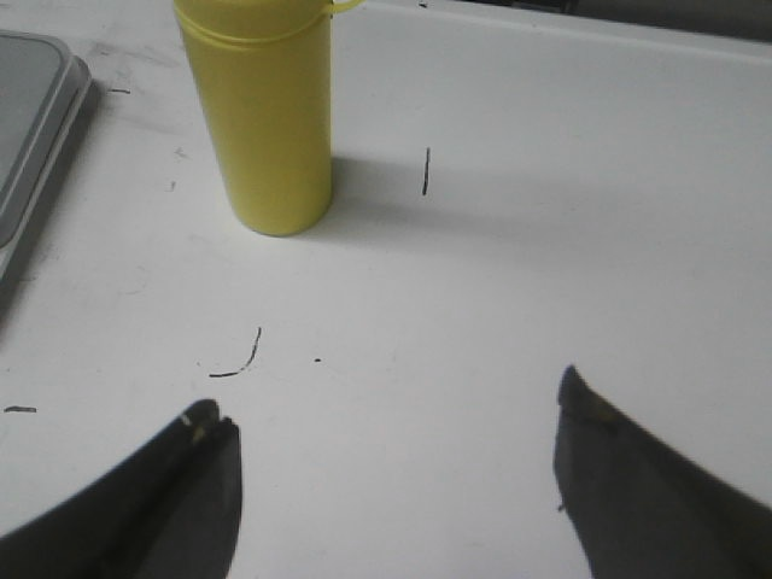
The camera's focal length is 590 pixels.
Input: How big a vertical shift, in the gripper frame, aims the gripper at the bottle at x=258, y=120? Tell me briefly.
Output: That's 4.3 cm up, gripper frame.
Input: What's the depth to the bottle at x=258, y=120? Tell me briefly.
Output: I'd say 26.6 cm.
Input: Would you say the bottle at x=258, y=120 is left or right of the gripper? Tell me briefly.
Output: Left, I think.
